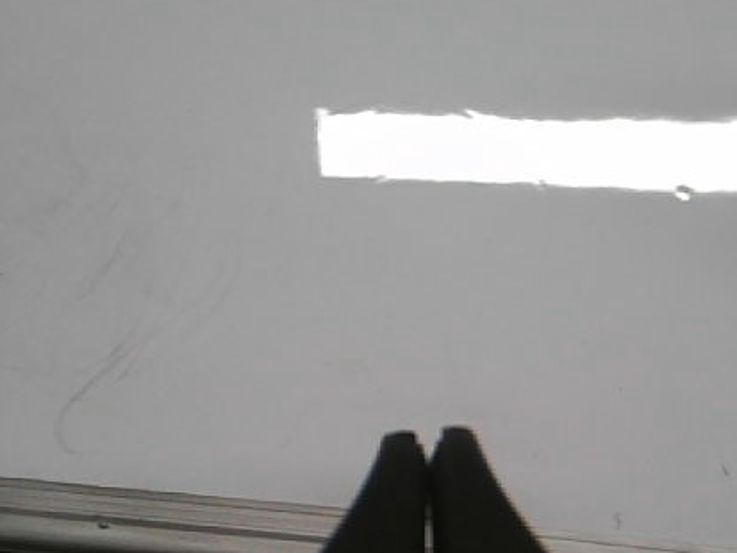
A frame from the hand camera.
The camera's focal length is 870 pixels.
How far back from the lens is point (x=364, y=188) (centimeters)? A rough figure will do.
Approx. 32 centimeters
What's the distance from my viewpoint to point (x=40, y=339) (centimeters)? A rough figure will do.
Approx. 31 centimeters
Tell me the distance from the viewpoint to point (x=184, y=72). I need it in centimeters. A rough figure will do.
Approx. 34 centimeters
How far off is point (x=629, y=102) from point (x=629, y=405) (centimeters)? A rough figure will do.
Approx. 11 centimeters
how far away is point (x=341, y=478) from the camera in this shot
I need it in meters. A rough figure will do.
Approx. 0.29 meters
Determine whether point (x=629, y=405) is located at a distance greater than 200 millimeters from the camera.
Yes
